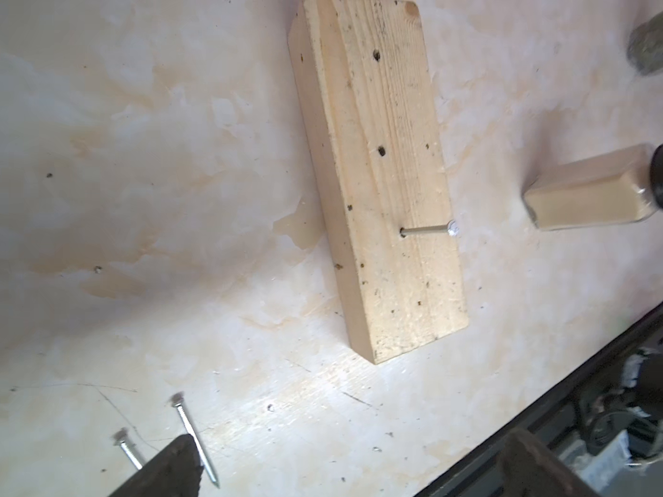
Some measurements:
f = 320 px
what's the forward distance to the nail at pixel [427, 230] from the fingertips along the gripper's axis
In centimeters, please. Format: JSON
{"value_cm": 10.5}
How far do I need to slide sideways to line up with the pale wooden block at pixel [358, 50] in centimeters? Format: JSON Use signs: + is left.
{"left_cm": -0.6}
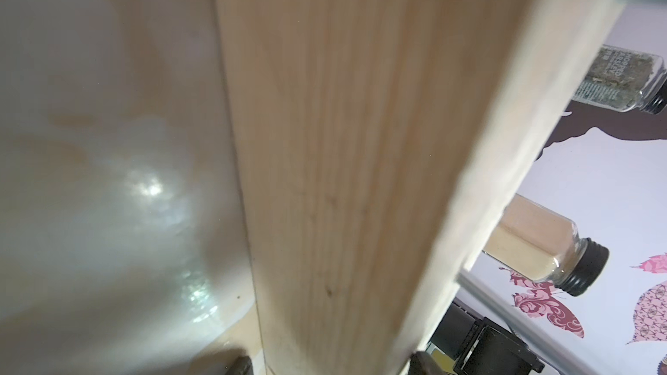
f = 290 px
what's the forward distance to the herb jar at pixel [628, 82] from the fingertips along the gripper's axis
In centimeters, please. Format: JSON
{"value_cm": 26.7}
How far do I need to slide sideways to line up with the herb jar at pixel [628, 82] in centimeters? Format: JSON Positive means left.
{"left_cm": -31.9}
